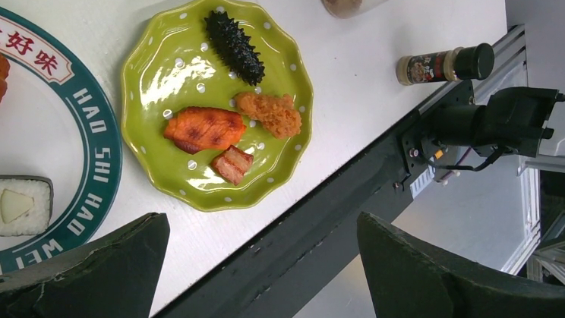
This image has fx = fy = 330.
Which is nearer to bumping into the bottom border of the picture: the black-capped spice bottle at [464, 63] or the sushi roll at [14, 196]?
A) the sushi roll B) the black-capped spice bottle
A)
Which side of the photo, bottom or top, should a crop start from so that the black-capped spice bottle at [464, 63] disappears before the sushi roll?
A) top B) bottom
A)
Which direction, left or right, must x grow across the image so that the black-capped spice bottle at [464, 63] gets a smaller x than the sushi roll?
A) left B) right
A)
If the black-capped spice bottle at [464, 63]'s image x-coordinate (increasing rightward) were mistakenly reported using the sushi roll's, would the value be too large or too small?
A) too large B) too small
B)
If pixel size alone were used to judge real size, would that method overestimate or underestimate the sushi roll relative to the black-capped spice bottle at [464, 63]?
A) underestimate B) overestimate
B)
Looking at a transparency of this image from its reverse side, is the green plate at [178, 77] to the right or left?
A) left B) right
B)
